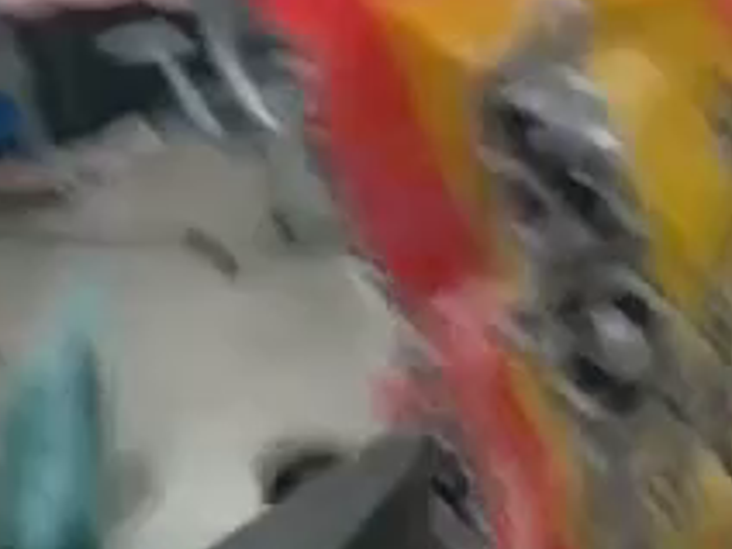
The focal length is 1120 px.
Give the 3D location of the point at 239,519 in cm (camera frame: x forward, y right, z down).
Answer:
(237.7, -24.7, 50.4)

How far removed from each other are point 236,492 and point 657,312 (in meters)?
2.435

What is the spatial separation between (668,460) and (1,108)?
522.3 cm

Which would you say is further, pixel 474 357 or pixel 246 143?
pixel 246 143

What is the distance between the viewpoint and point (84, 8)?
5133mm

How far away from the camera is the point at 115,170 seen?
5476mm

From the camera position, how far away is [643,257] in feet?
0.404

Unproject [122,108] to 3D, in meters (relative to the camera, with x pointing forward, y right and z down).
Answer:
(5.318, -1.065, -0.747)

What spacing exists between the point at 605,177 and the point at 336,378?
281.6 centimetres

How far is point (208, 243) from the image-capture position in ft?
14.066

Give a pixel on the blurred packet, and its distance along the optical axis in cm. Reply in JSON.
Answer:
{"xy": [605, 239], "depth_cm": 12.0}

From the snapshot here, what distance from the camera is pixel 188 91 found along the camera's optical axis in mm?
3912

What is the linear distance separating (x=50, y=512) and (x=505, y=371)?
273mm

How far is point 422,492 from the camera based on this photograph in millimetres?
102

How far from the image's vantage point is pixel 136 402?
3.096 m

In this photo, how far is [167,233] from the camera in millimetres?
4487

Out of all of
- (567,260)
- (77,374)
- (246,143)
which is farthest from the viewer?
(246,143)
